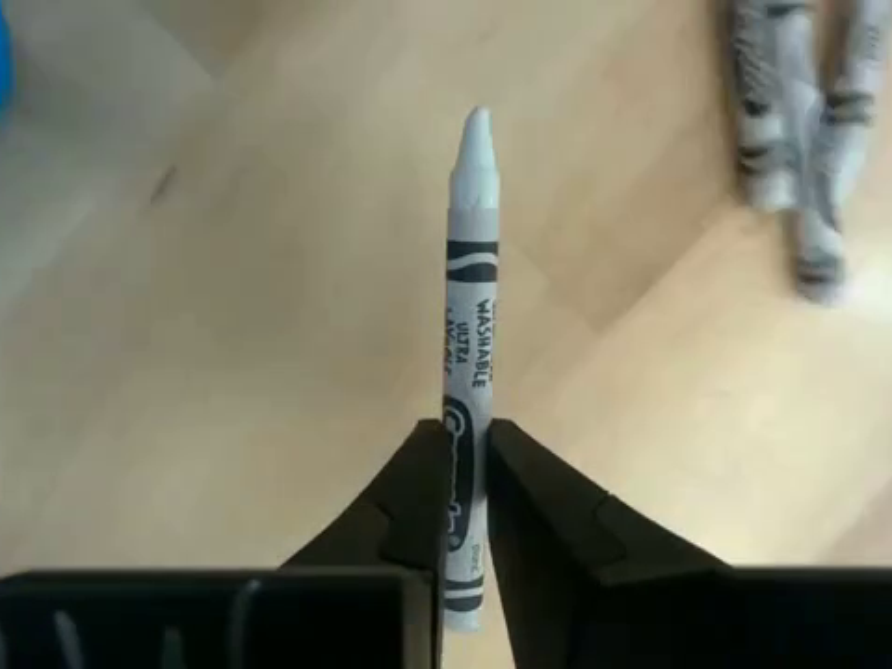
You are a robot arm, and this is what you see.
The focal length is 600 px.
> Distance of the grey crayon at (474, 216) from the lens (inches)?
3.6 in
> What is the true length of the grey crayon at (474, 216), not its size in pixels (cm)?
8.5 cm
